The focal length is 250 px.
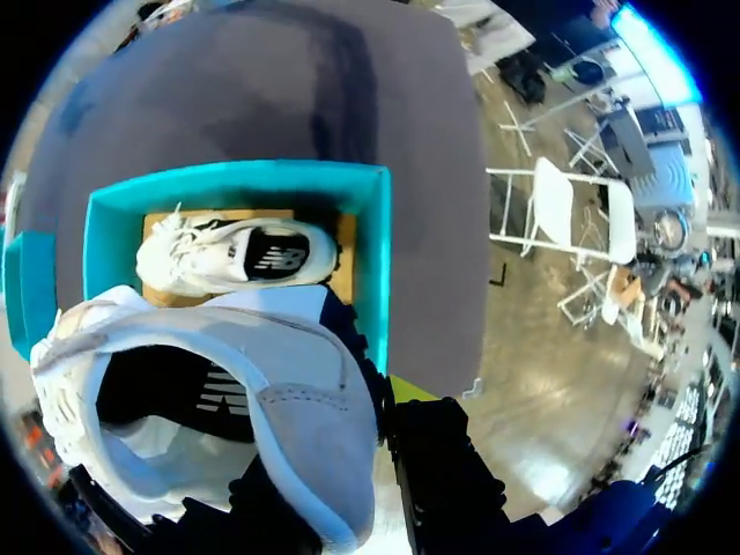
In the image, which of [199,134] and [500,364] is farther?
[500,364]

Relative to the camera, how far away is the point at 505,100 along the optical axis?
1.25 m

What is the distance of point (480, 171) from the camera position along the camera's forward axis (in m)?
0.38

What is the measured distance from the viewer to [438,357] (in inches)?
15.36

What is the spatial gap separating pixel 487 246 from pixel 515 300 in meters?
1.20

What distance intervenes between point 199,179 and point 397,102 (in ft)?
1.12

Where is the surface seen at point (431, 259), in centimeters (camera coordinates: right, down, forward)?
(9.9, -3.7, 37.2)

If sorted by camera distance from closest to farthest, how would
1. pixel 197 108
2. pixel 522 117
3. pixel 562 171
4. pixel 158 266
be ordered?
pixel 158 266, pixel 197 108, pixel 522 117, pixel 562 171

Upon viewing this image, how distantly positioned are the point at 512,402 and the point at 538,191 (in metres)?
1.48

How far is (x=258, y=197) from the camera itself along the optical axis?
0.26 m

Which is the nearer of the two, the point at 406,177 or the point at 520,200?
the point at 406,177

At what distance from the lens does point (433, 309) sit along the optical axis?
0.38 m

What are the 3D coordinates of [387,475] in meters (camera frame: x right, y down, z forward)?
(0.136, 1.328, 1.300)

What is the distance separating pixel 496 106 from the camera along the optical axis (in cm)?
123.3

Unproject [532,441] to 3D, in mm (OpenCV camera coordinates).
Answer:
(1602, 1540, 1605)

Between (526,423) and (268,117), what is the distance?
96.67 inches

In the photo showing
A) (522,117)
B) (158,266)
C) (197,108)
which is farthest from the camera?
(522,117)

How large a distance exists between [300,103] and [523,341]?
1742 millimetres

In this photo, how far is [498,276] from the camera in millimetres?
1302

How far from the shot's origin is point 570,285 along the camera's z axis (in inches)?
58.81

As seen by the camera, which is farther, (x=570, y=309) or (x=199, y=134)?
(x=570, y=309)

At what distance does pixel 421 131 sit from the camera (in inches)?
13.88

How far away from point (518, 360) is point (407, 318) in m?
1.50
